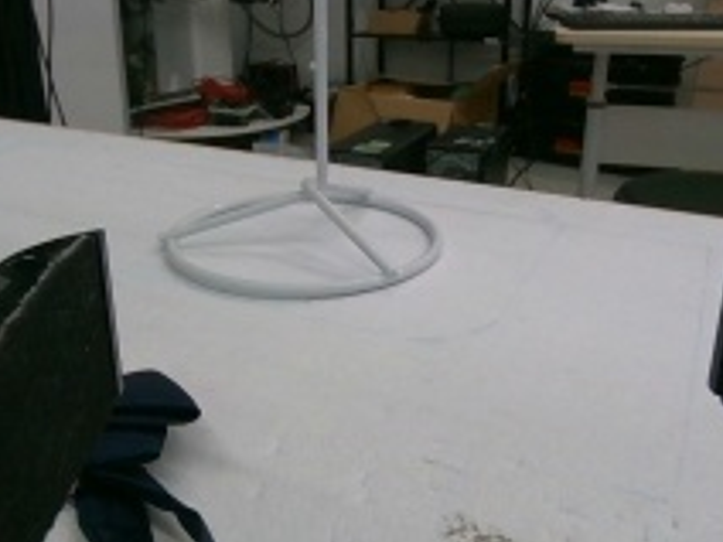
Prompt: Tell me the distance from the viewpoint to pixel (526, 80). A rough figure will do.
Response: 275 cm

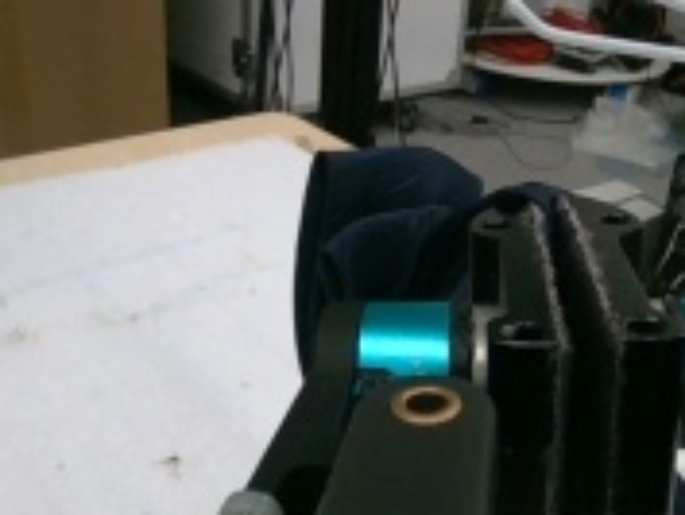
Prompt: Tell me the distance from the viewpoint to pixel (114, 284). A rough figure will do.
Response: 49 cm

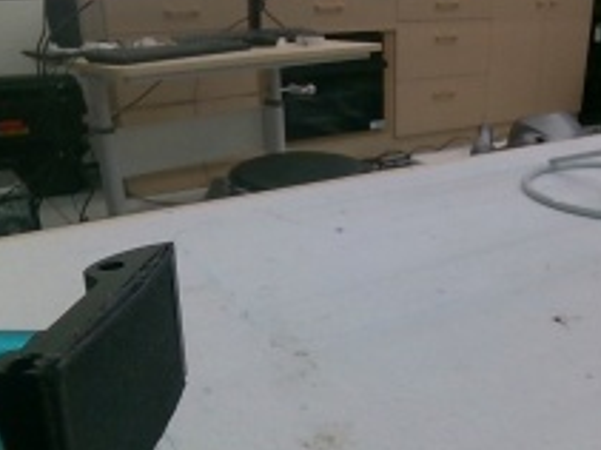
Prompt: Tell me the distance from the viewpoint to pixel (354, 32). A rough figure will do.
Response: 238 cm

